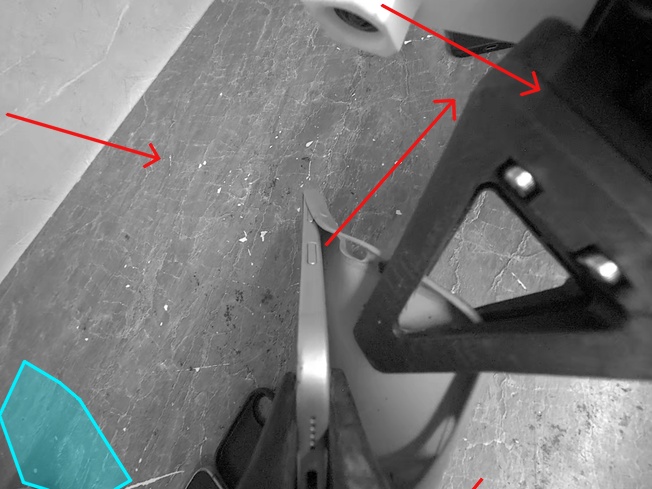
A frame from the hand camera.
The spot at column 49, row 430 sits 0.33 m from the camera.
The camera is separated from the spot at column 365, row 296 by 0.11 m.
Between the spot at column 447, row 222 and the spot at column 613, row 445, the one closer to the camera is the spot at column 447, row 222.
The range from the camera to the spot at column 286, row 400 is 0.08 m.
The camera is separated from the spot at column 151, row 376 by 0.31 m.
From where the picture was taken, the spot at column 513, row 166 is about 0.06 m away.
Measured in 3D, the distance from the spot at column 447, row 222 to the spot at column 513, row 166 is 0.02 m.
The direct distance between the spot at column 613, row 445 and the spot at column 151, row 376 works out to 0.37 m.
